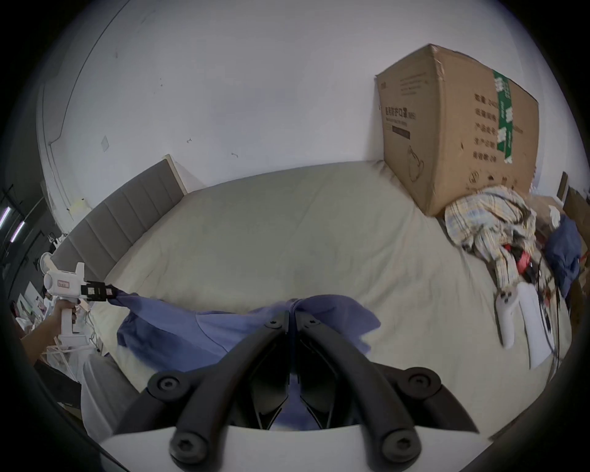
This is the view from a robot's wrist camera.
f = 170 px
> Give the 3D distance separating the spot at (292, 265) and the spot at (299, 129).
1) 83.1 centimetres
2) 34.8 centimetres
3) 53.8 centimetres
1
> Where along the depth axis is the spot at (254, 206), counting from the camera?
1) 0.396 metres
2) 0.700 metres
2
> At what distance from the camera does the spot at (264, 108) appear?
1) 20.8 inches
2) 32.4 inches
2
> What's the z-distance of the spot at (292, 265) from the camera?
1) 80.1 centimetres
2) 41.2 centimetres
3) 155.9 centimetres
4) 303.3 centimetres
2
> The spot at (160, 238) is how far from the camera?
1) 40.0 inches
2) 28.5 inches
2
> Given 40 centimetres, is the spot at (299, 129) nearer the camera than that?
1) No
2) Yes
1
